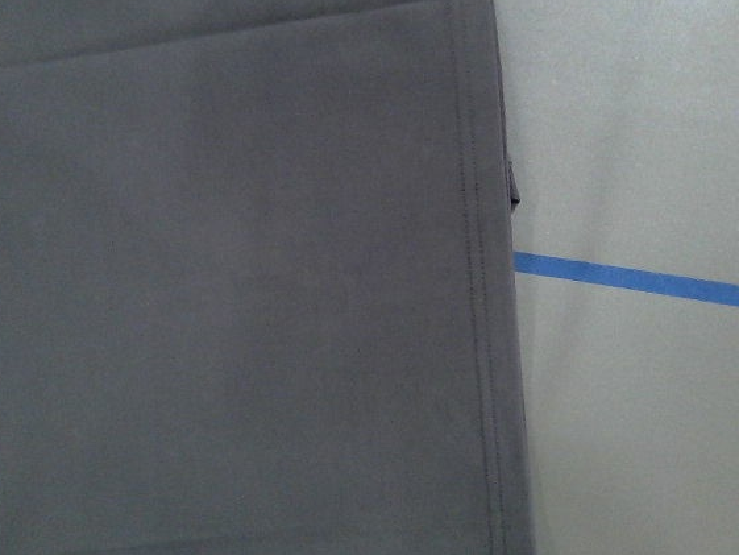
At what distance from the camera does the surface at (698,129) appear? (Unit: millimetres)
287
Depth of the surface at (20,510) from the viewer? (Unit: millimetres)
349
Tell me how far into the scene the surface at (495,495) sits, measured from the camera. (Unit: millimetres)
302
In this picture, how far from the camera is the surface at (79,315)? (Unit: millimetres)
339
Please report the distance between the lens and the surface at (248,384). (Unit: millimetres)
325
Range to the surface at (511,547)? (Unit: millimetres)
301
